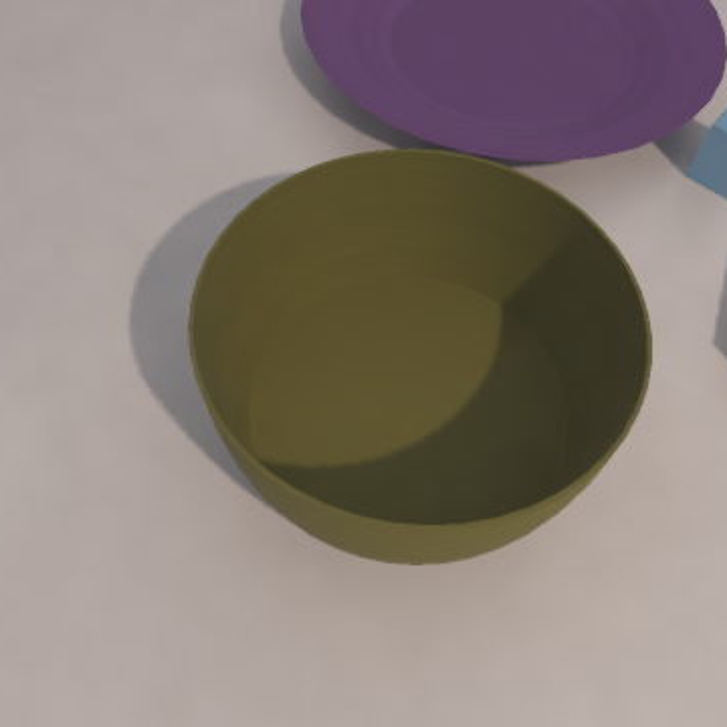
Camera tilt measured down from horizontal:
58 deg
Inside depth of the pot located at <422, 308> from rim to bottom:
60 mm
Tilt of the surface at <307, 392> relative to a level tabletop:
0 deg
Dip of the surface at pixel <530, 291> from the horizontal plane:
75 deg
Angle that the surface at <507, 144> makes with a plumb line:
66 deg
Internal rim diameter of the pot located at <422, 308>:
141 mm
